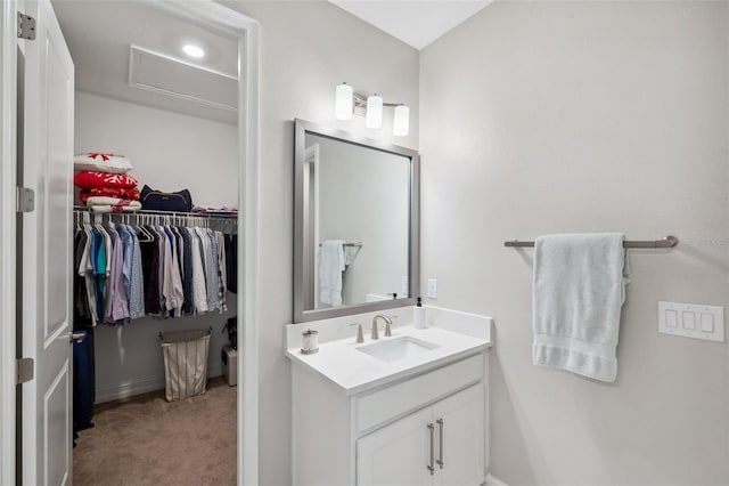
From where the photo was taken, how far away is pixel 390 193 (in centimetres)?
204

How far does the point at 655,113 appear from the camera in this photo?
4.03ft

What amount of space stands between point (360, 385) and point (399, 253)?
3.30 feet

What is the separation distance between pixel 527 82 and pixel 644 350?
1.25 metres

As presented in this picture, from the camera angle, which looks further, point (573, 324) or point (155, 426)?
point (155, 426)

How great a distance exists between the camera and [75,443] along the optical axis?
216cm

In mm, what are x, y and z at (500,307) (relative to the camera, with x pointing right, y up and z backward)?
(694, -328, -1699)

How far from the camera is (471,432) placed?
1.62m

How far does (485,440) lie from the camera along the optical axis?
1.72m

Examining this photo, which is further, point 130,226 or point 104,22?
point 130,226

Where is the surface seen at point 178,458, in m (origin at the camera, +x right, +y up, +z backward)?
(-1.14, -1.31, -2.04)

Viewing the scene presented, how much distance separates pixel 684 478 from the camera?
117cm

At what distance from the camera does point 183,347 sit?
2840 millimetres

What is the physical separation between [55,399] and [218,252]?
5.73 feet

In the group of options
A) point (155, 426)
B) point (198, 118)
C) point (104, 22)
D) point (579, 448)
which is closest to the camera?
point (579, 448)

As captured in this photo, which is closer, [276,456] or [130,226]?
[276,456]

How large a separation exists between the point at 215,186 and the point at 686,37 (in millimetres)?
3384

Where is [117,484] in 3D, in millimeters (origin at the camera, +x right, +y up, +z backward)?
(-1349, -1318, -1823)

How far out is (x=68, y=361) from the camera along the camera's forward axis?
1.55m

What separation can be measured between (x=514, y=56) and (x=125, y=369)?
3.63 metres

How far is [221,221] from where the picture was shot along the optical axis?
125 inches

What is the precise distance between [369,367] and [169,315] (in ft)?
6.65

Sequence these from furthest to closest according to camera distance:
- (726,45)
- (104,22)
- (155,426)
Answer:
(155,426)
(104,22)
(726,45)
